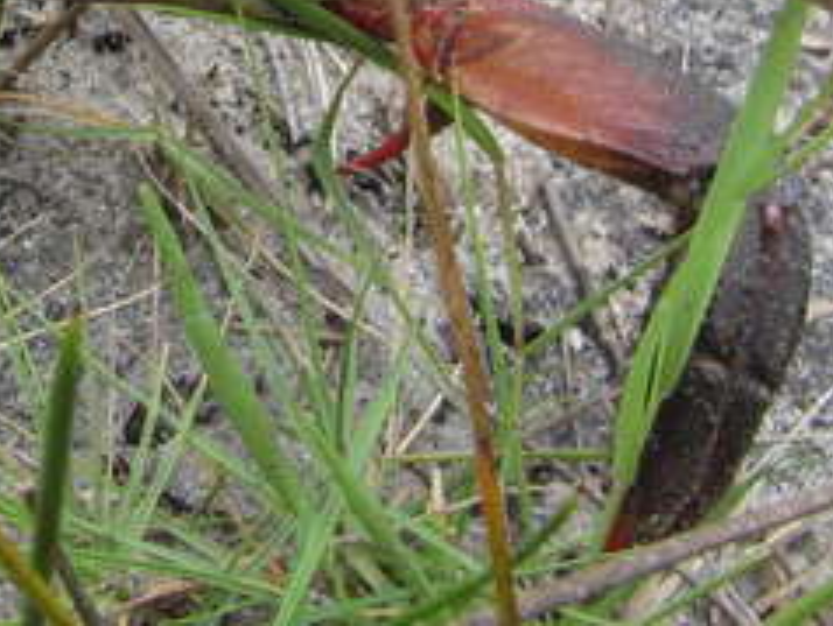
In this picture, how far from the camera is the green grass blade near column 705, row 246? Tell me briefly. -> Approximately 287 millimetres.
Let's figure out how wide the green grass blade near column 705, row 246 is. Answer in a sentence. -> I'd put it at 5 millimetres.
